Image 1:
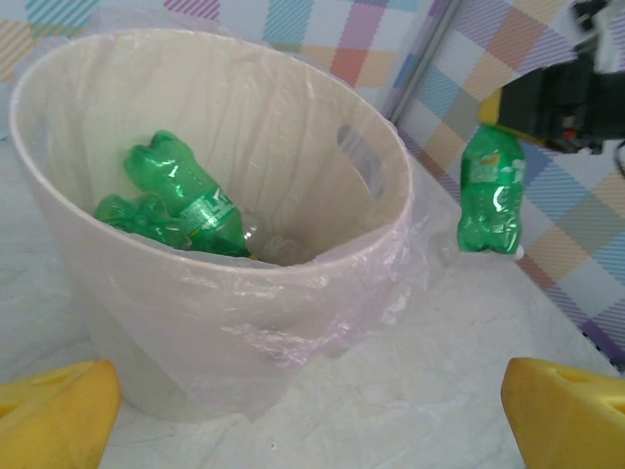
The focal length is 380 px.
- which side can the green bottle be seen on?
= right
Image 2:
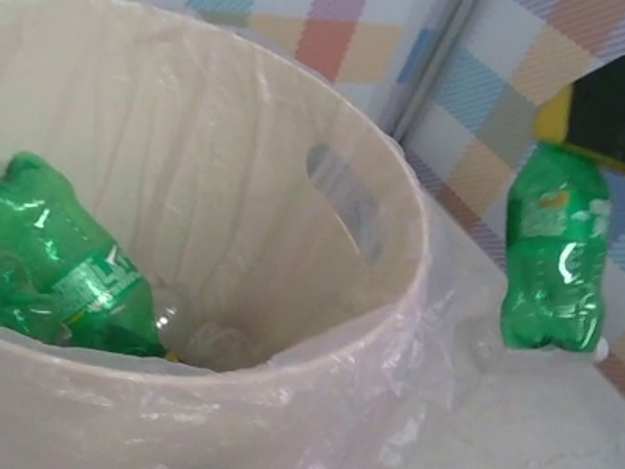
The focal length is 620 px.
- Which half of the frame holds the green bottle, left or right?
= right
